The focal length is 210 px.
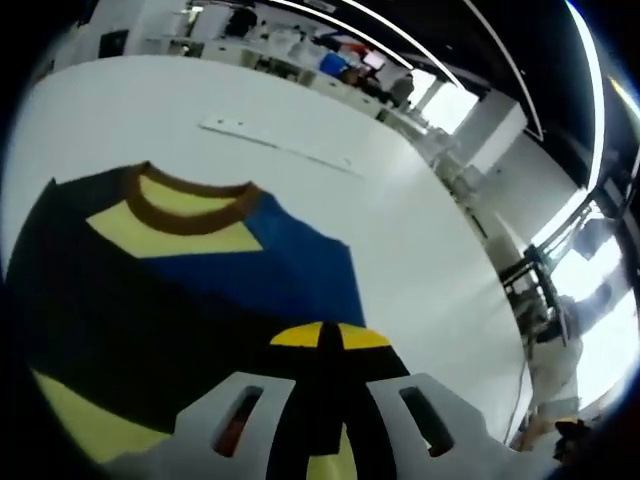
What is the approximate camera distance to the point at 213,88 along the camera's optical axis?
1.130 feet

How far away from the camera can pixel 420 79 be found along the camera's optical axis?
18.712ft

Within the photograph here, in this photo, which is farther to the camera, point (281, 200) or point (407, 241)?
point (407, 241)

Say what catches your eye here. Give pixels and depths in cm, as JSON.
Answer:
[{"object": "white table", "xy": [400, 230], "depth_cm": 30.7}, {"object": "brown collar", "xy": [190, 205], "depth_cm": 15.5}]

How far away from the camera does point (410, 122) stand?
2.408 metres

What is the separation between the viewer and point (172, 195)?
0.151 metres

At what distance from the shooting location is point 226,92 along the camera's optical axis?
354 mm

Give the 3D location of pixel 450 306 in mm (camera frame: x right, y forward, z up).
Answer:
(173, 254, -102)

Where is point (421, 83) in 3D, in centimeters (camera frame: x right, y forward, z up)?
(337.4, 571.0, 549.2)

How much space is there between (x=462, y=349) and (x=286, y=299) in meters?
0.241

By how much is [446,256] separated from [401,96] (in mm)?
4455

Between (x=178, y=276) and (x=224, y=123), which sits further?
(x=224, y=123)

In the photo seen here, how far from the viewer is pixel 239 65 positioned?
1499mm

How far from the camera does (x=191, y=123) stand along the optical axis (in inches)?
9.11

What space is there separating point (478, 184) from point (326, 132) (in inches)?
142.62

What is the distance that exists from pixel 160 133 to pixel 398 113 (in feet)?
9.162

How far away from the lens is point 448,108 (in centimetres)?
485.3

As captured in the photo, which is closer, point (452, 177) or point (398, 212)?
point (398, 212)
